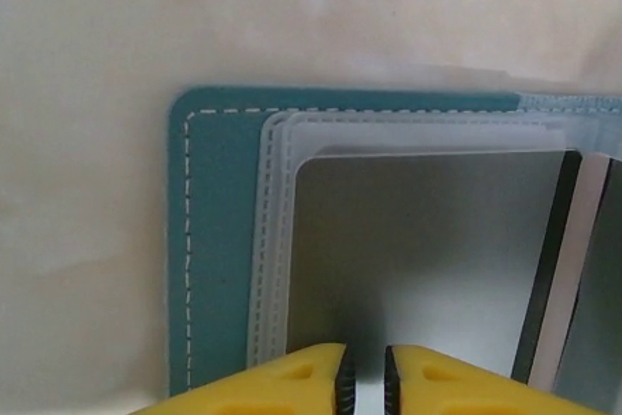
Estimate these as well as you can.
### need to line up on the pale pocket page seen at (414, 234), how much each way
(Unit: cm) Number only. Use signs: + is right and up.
[0.8, 2.1]

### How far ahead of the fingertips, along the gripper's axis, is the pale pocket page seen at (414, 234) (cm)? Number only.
1.1

